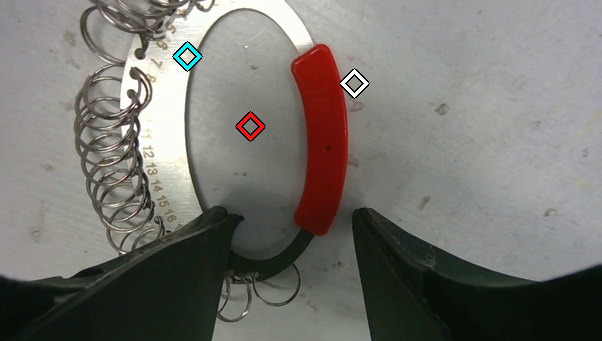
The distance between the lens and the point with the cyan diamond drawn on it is 12.8 cm.
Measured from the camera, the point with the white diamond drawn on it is 13.3 cm away.
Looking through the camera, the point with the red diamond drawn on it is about 13.8 cm away.
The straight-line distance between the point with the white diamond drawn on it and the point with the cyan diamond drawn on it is 6.7 cm.
